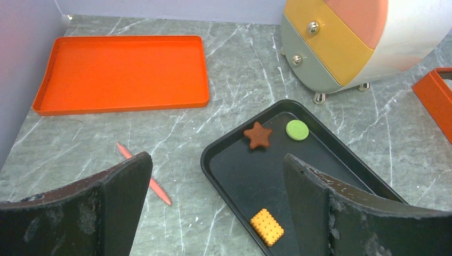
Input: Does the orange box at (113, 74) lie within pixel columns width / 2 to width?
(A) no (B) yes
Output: A
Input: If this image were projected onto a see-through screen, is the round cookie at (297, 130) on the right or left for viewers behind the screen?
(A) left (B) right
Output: A
